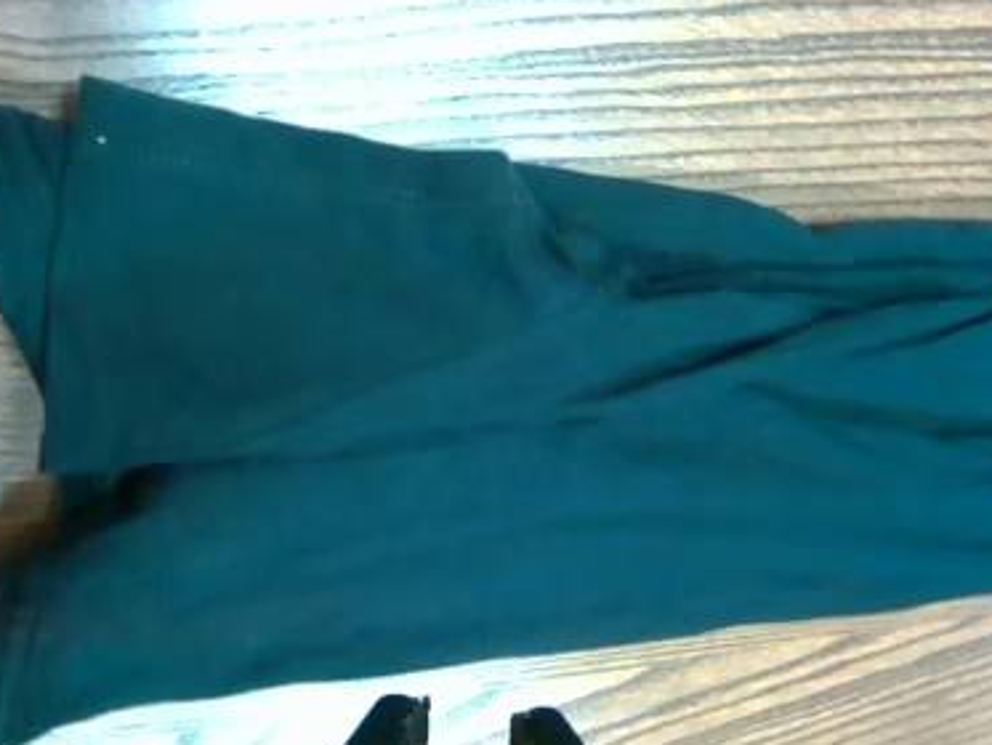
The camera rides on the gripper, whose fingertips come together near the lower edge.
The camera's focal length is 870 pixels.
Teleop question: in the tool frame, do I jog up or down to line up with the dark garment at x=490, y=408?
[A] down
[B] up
[A]
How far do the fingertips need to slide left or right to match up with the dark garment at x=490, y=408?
right by 0.6 centimetres
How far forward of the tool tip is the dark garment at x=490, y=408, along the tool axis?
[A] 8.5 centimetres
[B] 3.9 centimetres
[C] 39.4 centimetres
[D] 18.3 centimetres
[D]
